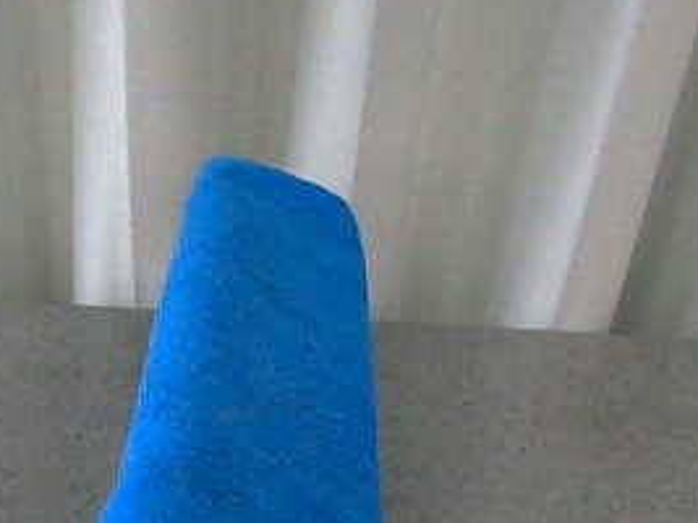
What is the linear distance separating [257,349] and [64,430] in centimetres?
22.1

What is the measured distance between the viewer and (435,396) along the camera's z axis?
670 mm

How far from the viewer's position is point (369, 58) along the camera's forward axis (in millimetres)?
662

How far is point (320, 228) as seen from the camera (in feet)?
1.719

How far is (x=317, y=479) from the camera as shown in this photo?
14.73 inches

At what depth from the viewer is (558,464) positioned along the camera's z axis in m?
0.613

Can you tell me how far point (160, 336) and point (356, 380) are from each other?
0.086m

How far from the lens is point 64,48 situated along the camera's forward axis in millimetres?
669

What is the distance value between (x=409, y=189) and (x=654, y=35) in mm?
173

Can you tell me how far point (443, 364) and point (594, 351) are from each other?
113mm

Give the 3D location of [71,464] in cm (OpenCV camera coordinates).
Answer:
(-15.3, 11.1, 55.5)

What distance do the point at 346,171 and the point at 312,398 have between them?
0.307 meters

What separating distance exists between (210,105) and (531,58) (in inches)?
8.10

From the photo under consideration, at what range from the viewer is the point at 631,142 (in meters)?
0.697

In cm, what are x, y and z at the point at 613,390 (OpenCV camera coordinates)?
(16.8, 8.5, 69.9)

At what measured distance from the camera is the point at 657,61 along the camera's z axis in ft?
2.209

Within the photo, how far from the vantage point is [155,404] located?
1.227 feet

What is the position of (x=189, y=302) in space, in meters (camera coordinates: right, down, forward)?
(-0.065, 0.017, 0.423)
